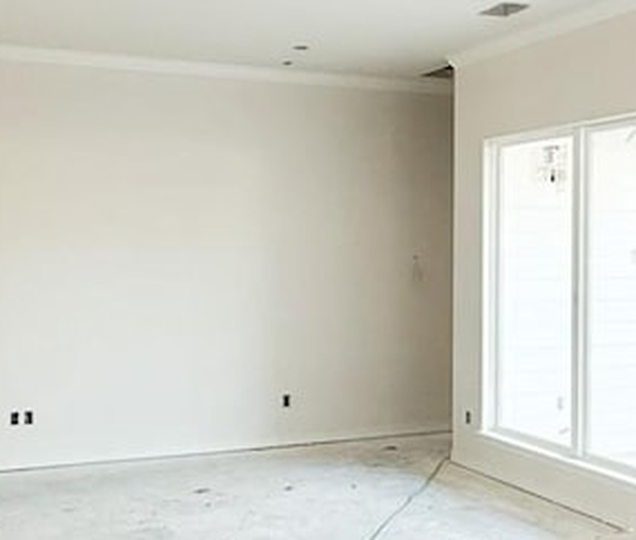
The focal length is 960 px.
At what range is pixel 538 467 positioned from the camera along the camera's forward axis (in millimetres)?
5915

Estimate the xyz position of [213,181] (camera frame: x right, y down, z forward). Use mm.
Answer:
(-778, -667, 7357)

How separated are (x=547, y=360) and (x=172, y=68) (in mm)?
3450

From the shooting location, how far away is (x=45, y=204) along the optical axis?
22.8ft

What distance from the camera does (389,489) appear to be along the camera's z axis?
6175 millimetres

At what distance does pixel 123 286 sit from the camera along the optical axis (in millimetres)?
7139

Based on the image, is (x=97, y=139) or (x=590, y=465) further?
(x=97, y=139)

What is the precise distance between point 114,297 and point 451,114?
3163 millimetres

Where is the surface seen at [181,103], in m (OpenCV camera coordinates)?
(-1.00, -1.24, 7.26)

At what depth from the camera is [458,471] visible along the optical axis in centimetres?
664

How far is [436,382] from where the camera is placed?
8.12 m

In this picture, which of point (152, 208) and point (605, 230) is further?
point (152, 208)

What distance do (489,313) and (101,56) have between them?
331 cm

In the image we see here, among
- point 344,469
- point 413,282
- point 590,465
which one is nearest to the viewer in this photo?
point 590,465

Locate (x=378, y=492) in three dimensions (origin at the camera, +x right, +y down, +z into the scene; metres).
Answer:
(0.39, 1.40, 6.13)

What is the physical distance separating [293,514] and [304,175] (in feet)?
9.62

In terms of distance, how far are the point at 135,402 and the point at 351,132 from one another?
8.75ft

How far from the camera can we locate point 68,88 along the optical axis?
7.00 metres

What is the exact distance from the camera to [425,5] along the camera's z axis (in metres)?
5.36

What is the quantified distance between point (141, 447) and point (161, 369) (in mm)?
577

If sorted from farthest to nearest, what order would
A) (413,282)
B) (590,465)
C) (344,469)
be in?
(413,282)
(344,469)
(590,465)

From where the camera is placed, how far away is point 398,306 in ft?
26.1
